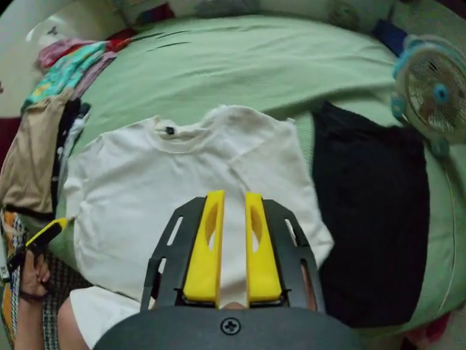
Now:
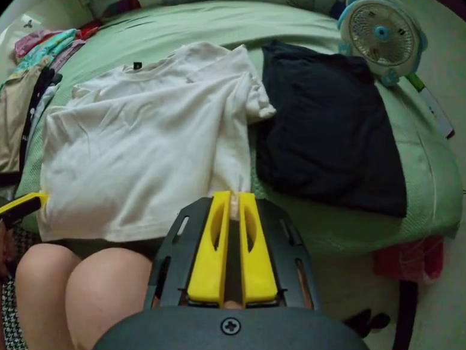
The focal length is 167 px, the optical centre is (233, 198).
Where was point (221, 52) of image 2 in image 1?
[266, 123]
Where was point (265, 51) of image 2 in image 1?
[315, 122]
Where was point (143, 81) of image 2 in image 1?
[178, 154]
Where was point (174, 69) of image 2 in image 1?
[213, 145]
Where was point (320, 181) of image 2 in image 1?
[338, 310]
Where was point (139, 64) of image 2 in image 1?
[172, 129]
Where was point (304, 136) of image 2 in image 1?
[338, 265]
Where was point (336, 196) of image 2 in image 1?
[348, 319]
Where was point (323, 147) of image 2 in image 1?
[352, 275]
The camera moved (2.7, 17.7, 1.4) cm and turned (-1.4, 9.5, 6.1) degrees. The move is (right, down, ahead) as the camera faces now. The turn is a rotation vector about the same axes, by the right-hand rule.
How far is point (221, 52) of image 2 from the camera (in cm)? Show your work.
Same point in image 1: (266, 123)
Lens distortion: too large to triangulate
Depth by eye: about 29.6 cm
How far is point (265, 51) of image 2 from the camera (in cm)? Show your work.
Same point in image 1: (315, 122)
Lens distortion: too large to triangulate
Depth by eye: about 31.6 cm
